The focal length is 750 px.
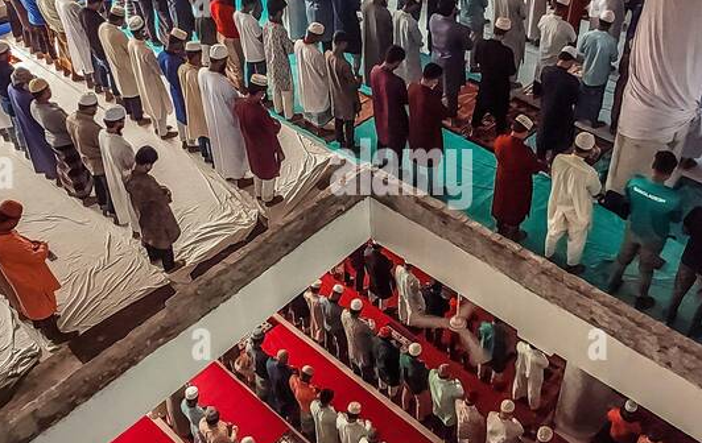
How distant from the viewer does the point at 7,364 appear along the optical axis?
17.5ft

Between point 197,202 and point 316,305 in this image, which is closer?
point 197,202

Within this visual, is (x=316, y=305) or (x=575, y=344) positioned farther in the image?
(x=316, y=305)

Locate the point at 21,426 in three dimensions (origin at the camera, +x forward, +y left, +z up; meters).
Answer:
(5.04, 2.13, -1.34)

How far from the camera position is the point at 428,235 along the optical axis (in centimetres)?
647

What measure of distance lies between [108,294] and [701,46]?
4.93 meters

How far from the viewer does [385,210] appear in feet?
22.1

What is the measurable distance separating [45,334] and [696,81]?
5.29 metres

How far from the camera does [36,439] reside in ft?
17.0

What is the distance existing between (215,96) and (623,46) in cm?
430

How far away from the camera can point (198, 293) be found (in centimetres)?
580

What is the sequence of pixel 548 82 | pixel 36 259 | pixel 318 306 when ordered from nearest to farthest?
1. pixel 36 259
2. pixel 548 82
3. pixel 318 306

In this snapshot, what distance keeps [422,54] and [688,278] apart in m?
4.16

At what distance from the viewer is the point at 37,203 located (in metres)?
6.77

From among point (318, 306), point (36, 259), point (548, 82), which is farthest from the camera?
point (318, 306)

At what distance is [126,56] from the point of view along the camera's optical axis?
7.38m

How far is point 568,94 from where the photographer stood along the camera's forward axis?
20.1 feet

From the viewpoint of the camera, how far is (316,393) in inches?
296

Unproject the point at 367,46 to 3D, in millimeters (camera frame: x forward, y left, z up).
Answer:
(7732, -191, 1778)

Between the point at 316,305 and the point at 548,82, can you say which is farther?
the point at 316,305

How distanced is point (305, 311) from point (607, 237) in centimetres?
358

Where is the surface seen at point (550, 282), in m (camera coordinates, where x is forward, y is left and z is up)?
(5.67, -1.54, -0.47)

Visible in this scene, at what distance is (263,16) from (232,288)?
4394 millimetres
